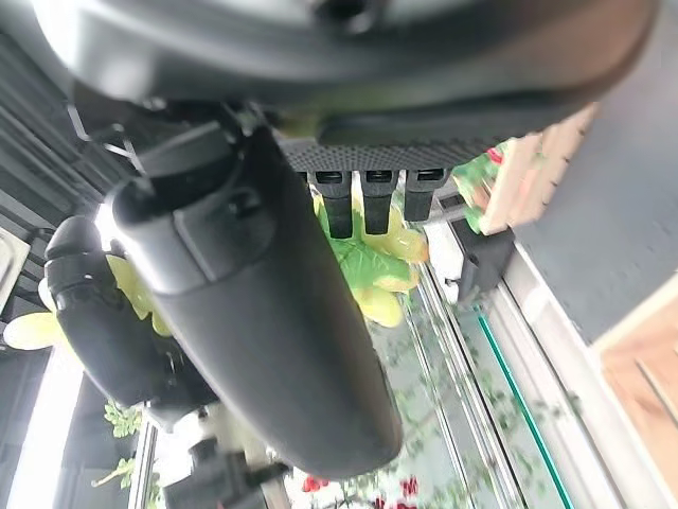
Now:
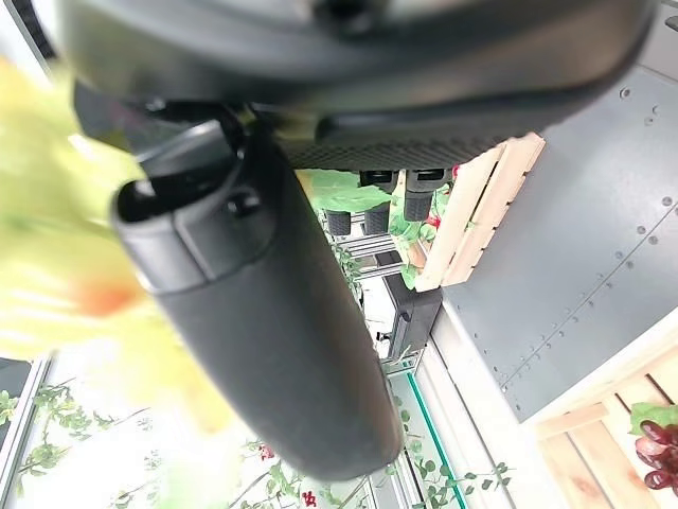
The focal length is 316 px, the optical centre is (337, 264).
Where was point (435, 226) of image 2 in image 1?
[499, 163]
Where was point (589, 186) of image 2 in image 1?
[668, 108]
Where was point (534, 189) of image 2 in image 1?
[609, 115]
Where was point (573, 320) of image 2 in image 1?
[649, 251]
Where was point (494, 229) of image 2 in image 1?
[566, 162]
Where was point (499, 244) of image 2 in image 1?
[571, 177]
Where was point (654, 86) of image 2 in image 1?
out of view
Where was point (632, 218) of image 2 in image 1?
out of view
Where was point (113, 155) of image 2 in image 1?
hidden
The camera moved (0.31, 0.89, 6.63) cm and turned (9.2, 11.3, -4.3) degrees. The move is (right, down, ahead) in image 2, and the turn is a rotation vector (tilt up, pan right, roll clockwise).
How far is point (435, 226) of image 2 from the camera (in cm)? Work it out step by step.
In image 1: (499, 163)
Lens distortion: small
Without the rotation = (499, 163) rotated by (-9.2, -11.3, 4.3) degrees = (427, 231)
Parallax in x = 427 - 435 = -8 px, too small to triangulate
Depth by eye ~ 72.6 cm
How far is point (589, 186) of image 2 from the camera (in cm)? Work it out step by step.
In image 1: (668, 108)
Lens distortion: too large to triangulate
Depth by eye ~ 44.9 cm
